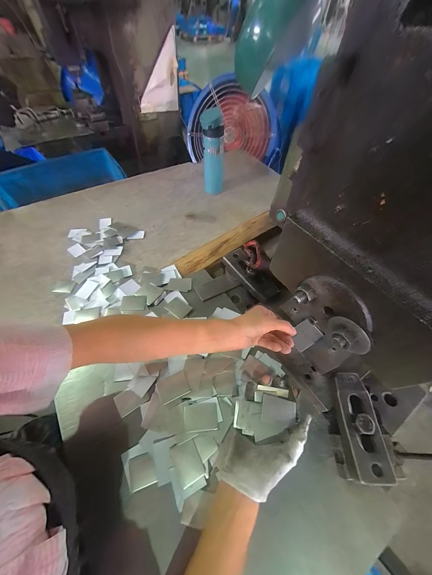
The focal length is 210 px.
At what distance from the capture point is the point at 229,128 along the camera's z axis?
1063 mm

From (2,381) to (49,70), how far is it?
2.54m

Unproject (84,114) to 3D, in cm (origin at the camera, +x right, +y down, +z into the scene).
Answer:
(-59.4, -78.3, 95.8)

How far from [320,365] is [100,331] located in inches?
13.14

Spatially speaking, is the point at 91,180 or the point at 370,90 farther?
the point at 91,180

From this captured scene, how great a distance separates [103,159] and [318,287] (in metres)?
1.10

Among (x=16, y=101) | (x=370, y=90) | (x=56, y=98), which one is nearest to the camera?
(x=370, y=90)

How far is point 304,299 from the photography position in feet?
0.71

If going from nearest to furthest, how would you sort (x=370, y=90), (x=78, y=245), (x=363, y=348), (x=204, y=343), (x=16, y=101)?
(x=370, y=90) < (x=363, y=348) < (x=204, y=343) < (x=78, y=245) < (x=16, y=101)

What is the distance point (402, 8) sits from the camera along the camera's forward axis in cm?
9.7

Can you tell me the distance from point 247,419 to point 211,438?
6.3 cm

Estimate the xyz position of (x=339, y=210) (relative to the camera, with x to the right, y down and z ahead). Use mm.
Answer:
(95, -59, 162)

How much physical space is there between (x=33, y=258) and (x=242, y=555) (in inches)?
28.46

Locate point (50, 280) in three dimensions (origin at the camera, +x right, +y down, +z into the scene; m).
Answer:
(-0.415, -0.016, 0.532)

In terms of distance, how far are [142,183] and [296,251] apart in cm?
74.9

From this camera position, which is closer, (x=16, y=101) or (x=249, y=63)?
(x=249, y=63)

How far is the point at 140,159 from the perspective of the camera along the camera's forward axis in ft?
3.87

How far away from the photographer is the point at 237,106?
104.1 cm

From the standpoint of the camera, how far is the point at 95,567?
26.5 cm

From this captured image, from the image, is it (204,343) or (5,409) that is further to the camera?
(204,343)

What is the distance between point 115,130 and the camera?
1028 millimetres

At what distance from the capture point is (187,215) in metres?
0.69

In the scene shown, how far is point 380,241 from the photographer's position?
14.8 cm
